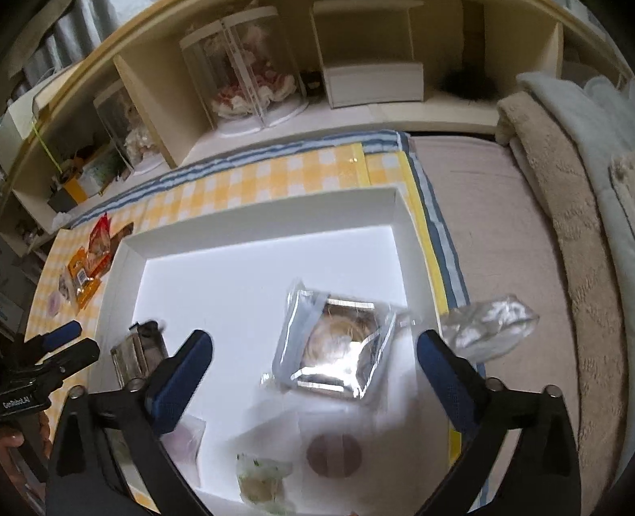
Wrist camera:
Query: Give me the direct distance from the surface at (322, 115) to the surface at (169, 368). (in millimeters)
Result: approximately 401mm
Query: Give me the direct distance from the surface at (339, 77) to the surface at (347, 52). (in millimeters)
Result: approximately 88mm
Query: Give me the direct distance from the surface at (370, 462) to the surface at (492, 312). (in millimeters)
Result: approximately 159mm
Query: What distance separates the surface at (322, 115) from the camera (millimeters)?
Result: approximately 358mm
Query: So how far away from us is the surface at (370, 462) in this picture (millimeters)?
Result: approximately 132mm
Query: Estimate how far from the lens the surface at (295, 159) is. (in millimeters)
Result: approximately 281mm
